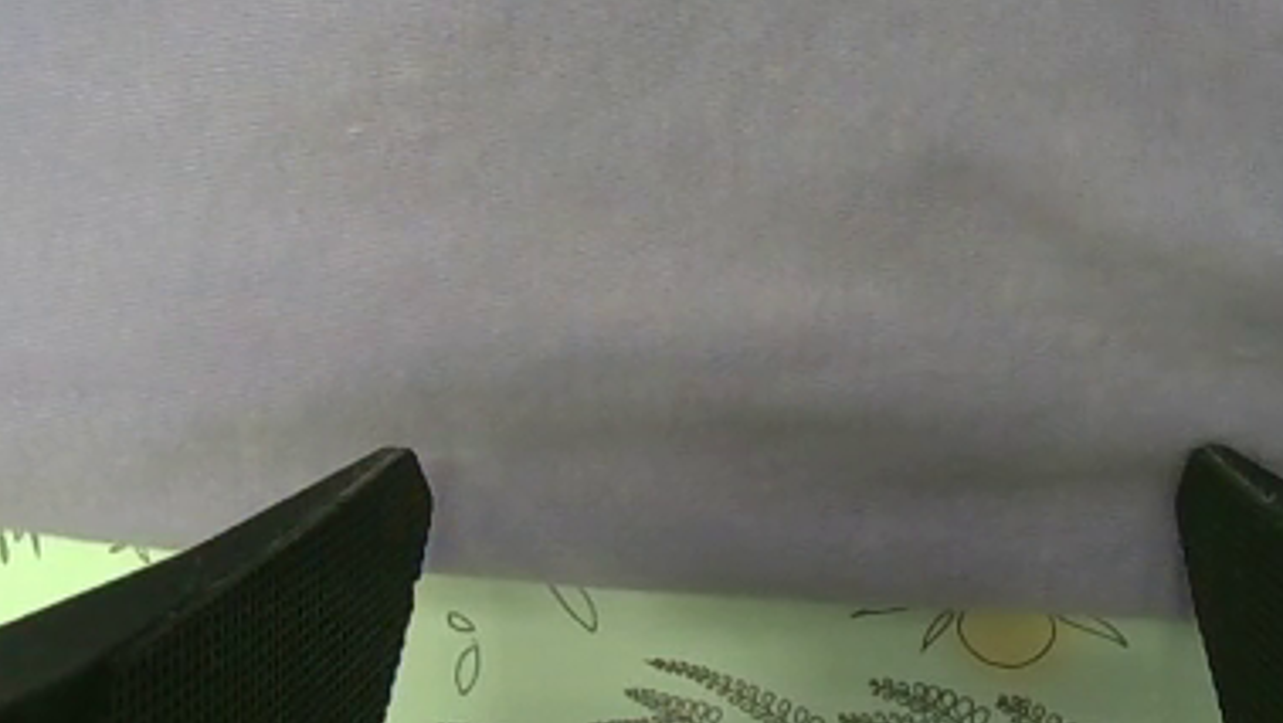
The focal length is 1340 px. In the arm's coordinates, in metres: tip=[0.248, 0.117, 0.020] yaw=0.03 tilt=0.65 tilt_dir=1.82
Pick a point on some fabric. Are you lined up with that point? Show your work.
Fabric: at (792, 25)
Where the gripper would land, going straight down: (816, 449)
Gap right in the image ≈ -0.003 m
Gap up in the image ≈ 0.049 m
Image right, in the arm's axes = (cos(yaw), sin(yaw)) = (cos(0.03), sin(0.03)) = (1.000, 0.030)
Image up, in the arm's axes = (-sin(yaw), cos(yaw)) = (-0.030, 1.000)
Move = gap right × image right + gap up × image up = -0.003 × (1.000, 0.030) + 0.049 × (-0.030, 1.000) = (-0.004, 0.049) m
Goal = tip + move = (0.248, 0.117) + (-0.004, 0.049) = (0.244, 0.166) m
Distance to move = √((-0.004)² + 0.049²) = 0.049 m
Lined up (within 0.02 m)? 0.049 ≥ 0.02, so no
